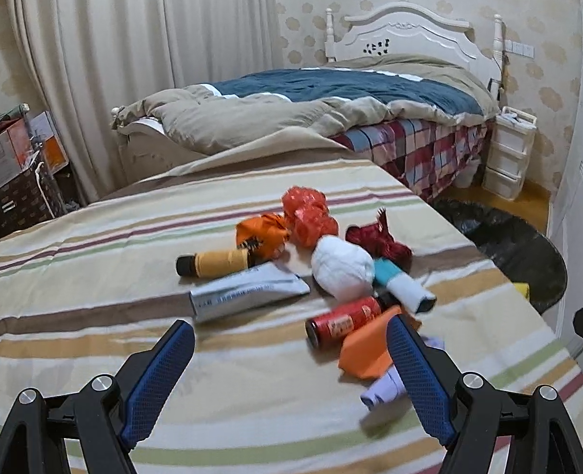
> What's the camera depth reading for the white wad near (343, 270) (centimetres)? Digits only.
21.9
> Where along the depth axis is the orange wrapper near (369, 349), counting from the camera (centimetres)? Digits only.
17.0
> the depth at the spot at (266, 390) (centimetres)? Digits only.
16.9
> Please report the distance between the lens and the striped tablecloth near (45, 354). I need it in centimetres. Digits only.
18.0
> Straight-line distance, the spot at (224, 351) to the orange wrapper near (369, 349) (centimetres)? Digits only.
10.1
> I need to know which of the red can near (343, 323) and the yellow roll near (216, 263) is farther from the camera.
yellow roll
